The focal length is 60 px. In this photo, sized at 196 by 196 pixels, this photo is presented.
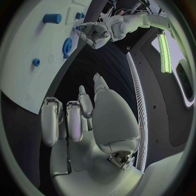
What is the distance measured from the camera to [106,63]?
3.553 ft

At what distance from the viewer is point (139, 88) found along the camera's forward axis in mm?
1581

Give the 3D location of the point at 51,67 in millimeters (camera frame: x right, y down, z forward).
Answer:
(-167, -90, 152)

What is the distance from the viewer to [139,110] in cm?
136.2

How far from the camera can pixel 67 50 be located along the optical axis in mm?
187

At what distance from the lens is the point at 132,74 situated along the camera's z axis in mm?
1958

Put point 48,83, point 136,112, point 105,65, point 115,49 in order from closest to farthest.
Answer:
point 48,83
point 105,65
point 136,112
point 115,49

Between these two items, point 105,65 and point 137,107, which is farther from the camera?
point 137,107

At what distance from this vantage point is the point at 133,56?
6.425ft

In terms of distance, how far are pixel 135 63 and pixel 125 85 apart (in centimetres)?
141.1

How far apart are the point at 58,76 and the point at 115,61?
155.9 cm

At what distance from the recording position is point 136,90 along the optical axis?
1.69m

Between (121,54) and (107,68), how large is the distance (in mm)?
1589

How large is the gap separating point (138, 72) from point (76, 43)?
2.33 m

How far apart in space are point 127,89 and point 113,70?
1.852ft

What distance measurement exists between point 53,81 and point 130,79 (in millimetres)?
2127

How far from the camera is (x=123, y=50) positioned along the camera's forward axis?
2.27 meters

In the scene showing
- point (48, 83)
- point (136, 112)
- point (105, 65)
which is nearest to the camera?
point (48, 83)

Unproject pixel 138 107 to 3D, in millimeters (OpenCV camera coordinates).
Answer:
(1340, 239, 1427)

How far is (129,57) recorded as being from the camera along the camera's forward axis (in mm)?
2242

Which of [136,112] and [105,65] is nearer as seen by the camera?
[105,65]

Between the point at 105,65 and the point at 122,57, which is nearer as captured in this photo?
the point at 105,65

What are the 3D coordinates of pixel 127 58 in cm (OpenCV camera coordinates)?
(162.0, -166.2, 233.0)
